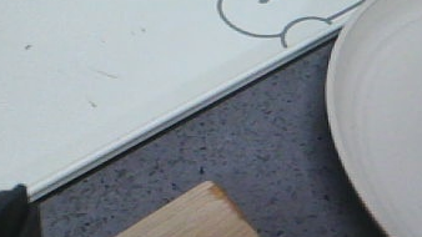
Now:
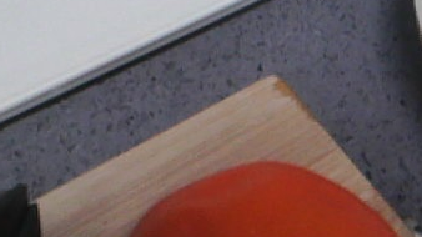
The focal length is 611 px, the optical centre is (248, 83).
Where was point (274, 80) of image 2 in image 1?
[209, 185]
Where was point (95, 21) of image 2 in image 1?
[55, 137]
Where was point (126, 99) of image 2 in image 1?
[83, 206]
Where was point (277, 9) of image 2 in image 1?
[217, 116]
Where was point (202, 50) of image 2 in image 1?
[150, 158]
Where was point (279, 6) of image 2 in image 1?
[218, 113]
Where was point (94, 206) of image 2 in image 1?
out of view
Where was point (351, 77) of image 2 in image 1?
[281, 176]
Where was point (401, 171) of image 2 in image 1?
out of view
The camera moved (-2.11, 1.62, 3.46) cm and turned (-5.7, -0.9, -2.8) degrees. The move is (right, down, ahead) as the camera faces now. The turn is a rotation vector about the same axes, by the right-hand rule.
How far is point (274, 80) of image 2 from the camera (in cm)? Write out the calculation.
Same point in image 1: (209, 185)
Lens distortion: small
With the camera's turn undone = (209, 185) rotated by (5.7, 0.9, 2.8) degrees = (216, 122)
Parallax in x = 216 − 274 = -58 px
Pixels from centre = 216 − 248 = -32 px
Depth = (focal length × move right − pixels from centre × move ahead) / parallax = (611 × (-2.11) − (-32) × 3.46) / (-58) = (-1289.21 − (-110.72)) / (-58) = -1178.49 / (-58) = 20.3 cm
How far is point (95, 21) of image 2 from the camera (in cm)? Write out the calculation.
Same point in image 1: (55, 137)
Lens distortion: small
With the camera's turn undone = (55, 137) rotated by (5.7, 0.9, 2.8) degrees = (65, 67)
Parallax in y = 67 − 21 = 46 px
Pixels from centre = 67 − 83 = -16 px
Depth = (focal length × move down − pixels from centre × move ahead) / parallax = (611 × 1.62 − (-16) × 3.46) / 46 = (989.82 − (-55.36)) / 46 = 1045.18 / 46 = 22.7 cm
